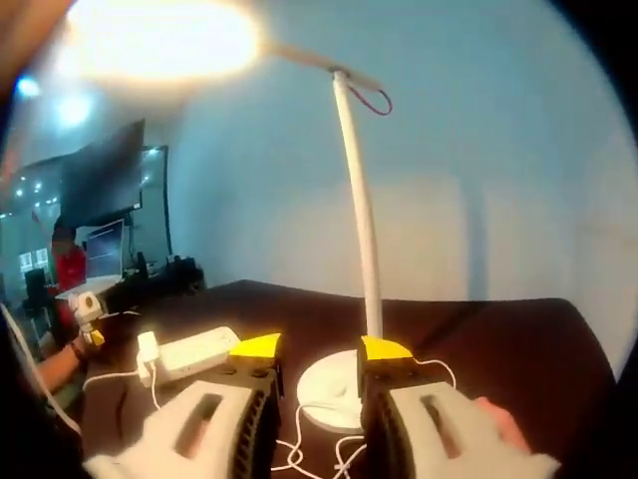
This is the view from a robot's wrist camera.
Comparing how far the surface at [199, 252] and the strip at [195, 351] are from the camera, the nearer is the strip at [195, 351].
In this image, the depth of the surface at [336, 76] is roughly 7.7 inches.
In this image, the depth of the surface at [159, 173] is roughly 85.7 inches.
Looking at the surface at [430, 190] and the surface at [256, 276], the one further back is the surface at [256, 276].
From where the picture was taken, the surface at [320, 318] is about 17.8 inches away.
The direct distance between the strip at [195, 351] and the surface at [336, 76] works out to 17.7 inches.
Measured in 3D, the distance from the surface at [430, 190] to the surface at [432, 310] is 10.2 inches.
